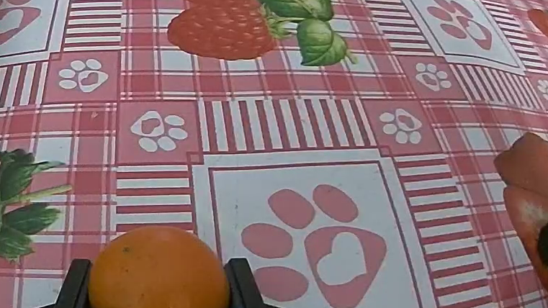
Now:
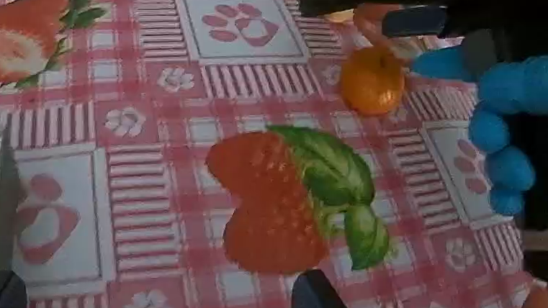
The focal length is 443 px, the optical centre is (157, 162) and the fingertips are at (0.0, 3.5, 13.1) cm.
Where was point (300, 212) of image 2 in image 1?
[250, 17]
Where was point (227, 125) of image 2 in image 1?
out of view
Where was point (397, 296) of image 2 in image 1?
[355, 94]
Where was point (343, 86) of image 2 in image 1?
out of view
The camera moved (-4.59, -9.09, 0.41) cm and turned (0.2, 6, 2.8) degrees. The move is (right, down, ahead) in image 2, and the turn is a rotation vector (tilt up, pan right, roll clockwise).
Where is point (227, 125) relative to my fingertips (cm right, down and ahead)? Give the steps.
Match in image 1: out of view, so can't triangulate
Depth ≈ 21.8 cm
Right of the camera = (x − centre x) × depth ÷ focal length = (227 − 157) × 21.8 ÷ 443 = 3.4 cm
Down from the camera = (y − centre y) × depth ÷ focal length = (125 − 162) × 21.8 ÷ 443 = -1.8 cm
From the fingertips = (right, down, depth) − fingertips = (3.4, -1.8, 21.8) − (0.0, 3.5, 13.1) = (3.4, -5.3, 8.7) cm
Between the fingers? no
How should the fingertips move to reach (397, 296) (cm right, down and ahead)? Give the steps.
Match in image 1: (355, 94)
Lens distortion: too large to triangulate
Depth ≈ 17.1 cm
Right of the camera ≈ 10.8 cm
Down from the camera ≈ 6.0 cm
From the fingertips = (right, down, depth) − fingertips = (10.8, 6.0, 17.1) − (0.0, 3.5, 13.1) = (10.8, 2.5, 4.0) cm
Between the fingers? no
